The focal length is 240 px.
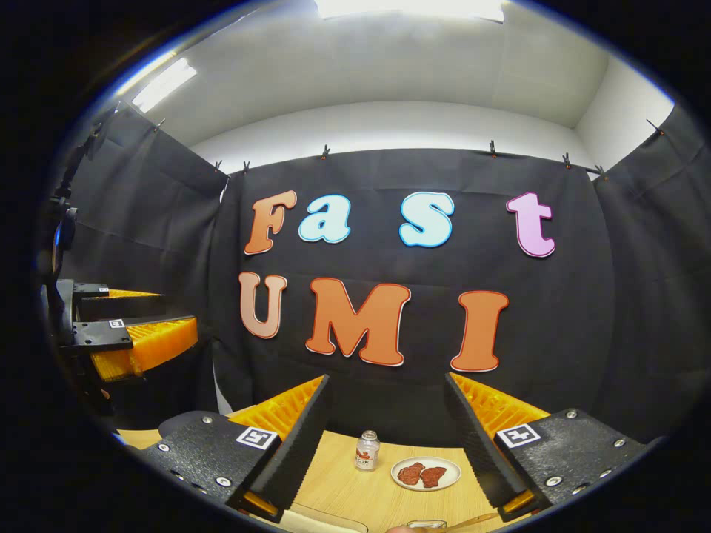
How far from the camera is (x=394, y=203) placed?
0.841 metres

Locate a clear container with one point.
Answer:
(427, 525)

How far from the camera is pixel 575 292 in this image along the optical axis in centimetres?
54.6

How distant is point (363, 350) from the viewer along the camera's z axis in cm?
75.0

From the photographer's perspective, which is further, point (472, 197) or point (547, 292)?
point (472, 197)

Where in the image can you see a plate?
(426,474)

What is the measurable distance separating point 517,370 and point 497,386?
8.7 cm

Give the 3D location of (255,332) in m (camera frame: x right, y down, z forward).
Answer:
(-0.436, 0.309, 0.918)

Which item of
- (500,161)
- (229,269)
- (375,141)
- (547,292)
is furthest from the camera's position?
(375,141)

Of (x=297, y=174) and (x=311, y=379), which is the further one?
(x=297, y=174)

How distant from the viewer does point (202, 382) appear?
89.2 cm

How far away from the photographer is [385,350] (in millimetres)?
725

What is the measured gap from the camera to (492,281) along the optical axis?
0.665m

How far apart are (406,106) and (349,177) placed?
3.303 ft

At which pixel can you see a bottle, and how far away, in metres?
(366, 451), 0.426 metres

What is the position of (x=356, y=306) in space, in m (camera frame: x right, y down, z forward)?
(0.002, 0.154, 0.791)

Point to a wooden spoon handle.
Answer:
(472, 520)

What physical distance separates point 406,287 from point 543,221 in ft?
1.907

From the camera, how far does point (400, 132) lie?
123.8 centimetres

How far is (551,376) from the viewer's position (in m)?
0.503

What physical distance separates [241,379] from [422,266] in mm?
975
